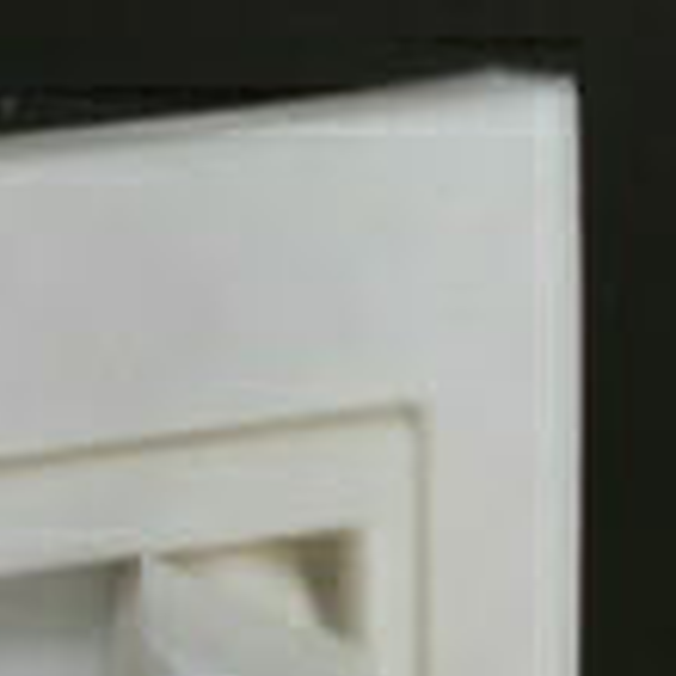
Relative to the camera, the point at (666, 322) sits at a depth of 16.1 cm.
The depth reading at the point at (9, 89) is 13.5 cm.
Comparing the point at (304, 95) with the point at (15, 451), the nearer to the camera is the point at (15, 451).
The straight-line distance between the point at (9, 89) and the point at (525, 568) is 8.0 cm.
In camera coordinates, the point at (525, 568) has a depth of 12.8 cm.
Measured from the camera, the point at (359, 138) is 11.8 cm away.
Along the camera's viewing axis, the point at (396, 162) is 11.9 cm out.
